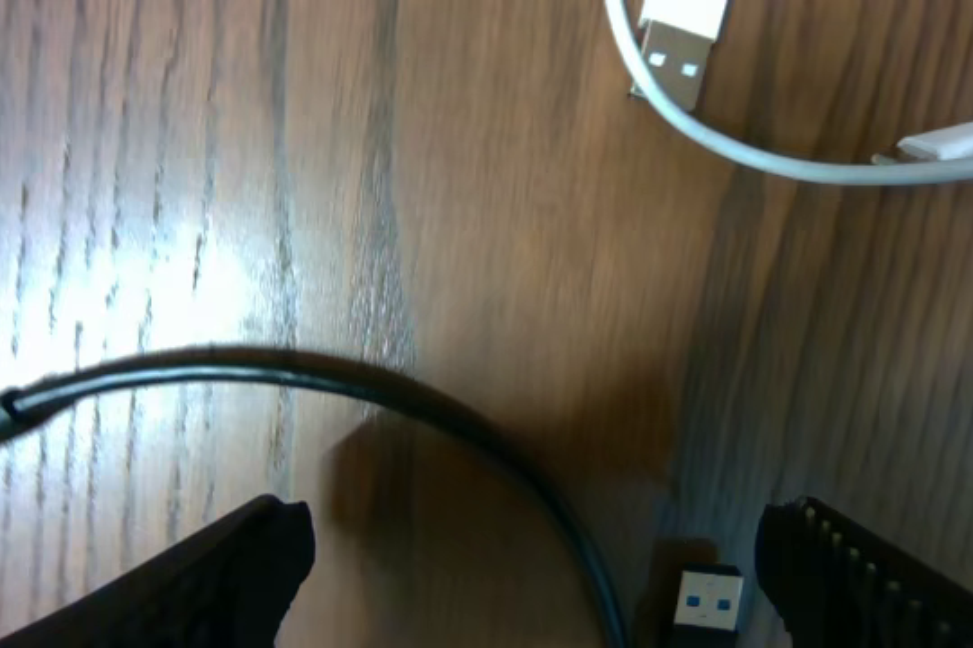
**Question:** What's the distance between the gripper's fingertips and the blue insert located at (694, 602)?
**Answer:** 0.047 meters.

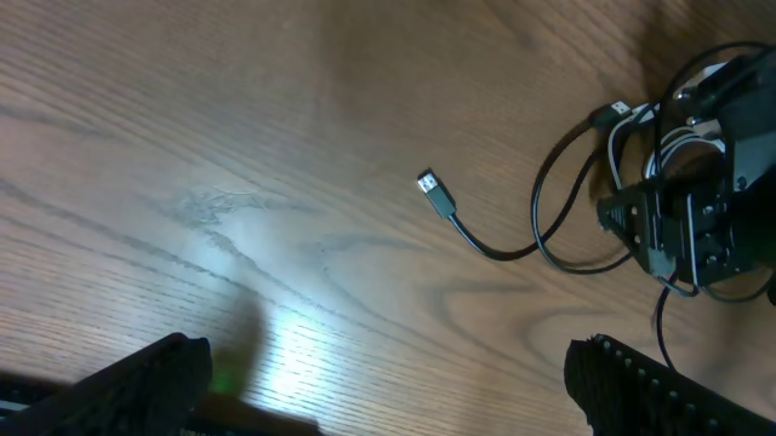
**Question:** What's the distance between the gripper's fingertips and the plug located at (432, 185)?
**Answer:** 0.237 meters.

